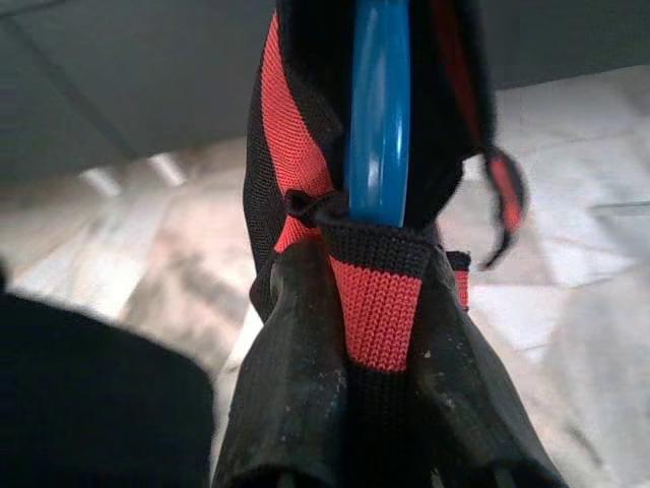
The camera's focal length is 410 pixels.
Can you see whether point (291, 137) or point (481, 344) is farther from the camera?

point (291, 137)

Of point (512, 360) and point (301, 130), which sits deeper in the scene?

point (512, 360)

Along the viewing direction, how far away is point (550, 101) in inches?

36.6 inches

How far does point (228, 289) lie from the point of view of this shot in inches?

35.0 inches

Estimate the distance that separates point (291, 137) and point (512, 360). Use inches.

29.2 inches

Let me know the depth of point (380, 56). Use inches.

2.5 inches

